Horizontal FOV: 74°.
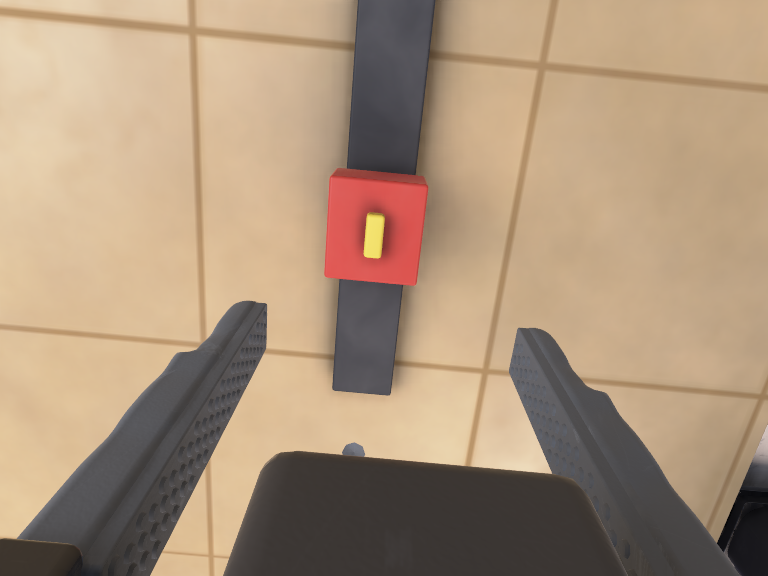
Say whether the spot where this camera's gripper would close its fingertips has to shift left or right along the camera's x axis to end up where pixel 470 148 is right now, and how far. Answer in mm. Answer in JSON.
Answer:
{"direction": "right", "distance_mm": 56}

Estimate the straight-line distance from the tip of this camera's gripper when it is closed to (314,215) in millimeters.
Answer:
208

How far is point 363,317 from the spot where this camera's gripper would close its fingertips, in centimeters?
19.8

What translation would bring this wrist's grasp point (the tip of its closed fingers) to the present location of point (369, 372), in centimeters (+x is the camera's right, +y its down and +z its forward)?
(-1.3, 4.7, 21.3)

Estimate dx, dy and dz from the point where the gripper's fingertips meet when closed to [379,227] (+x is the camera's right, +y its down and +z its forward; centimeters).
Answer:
(-0.5, -5.0, 11.1)

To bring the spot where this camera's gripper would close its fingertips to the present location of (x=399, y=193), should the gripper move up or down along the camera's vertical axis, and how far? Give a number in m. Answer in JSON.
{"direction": "up", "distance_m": 0.069}

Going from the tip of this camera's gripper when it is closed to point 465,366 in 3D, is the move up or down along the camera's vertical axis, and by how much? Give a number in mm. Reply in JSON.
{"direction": "down", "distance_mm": 45}

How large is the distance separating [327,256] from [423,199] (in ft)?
0.21

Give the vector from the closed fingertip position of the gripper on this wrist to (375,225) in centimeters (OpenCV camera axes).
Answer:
(-0.7, -5.1, 11.1)

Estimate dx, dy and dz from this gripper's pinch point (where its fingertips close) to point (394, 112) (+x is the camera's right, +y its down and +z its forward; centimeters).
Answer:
(0.4, -12.5, 14.8)

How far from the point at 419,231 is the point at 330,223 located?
5.1 cm

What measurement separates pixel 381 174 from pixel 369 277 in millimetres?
61

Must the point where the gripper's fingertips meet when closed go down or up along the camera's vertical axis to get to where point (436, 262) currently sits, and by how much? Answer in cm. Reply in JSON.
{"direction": "up", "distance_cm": 3.5}

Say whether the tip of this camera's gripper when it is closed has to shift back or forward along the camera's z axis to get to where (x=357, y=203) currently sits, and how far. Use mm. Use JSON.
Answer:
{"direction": "forward", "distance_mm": 116}

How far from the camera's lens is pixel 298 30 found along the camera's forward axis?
12.48 inches

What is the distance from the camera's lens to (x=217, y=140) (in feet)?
1.12

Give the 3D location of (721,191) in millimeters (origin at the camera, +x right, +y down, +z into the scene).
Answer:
(230, -66, 347)

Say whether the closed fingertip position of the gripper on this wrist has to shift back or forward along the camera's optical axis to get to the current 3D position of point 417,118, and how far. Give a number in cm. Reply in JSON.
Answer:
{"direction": "forward", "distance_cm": 14.9}

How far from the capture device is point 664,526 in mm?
87

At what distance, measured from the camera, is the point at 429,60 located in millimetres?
322
